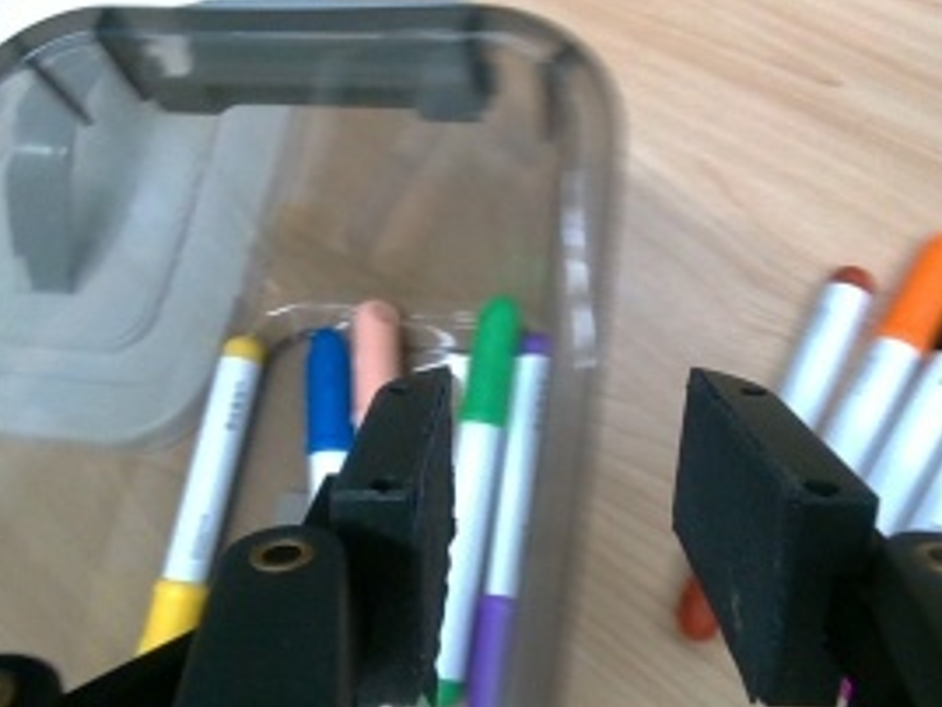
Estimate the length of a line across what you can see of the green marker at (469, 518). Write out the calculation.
Actual size ≈ 13.4 cm
Opposite edges: (443, 706), (500, 300)
Apparent size = √((500 − 443)² + (706 − 300)²) = 410 px
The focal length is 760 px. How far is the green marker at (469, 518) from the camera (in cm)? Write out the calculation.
Distance = focal length × actual size ÷ apparent size = 760 × 13.4 ÷ 410 = 24.8 cm
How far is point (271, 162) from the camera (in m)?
0.321
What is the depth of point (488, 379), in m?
0.256
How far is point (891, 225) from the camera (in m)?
0.273
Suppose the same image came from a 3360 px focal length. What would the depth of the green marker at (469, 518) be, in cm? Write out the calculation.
Distance = focal length × actual size ÷ apparent size = 3360 × 13.4 ÷ 410 = 109.8 cm
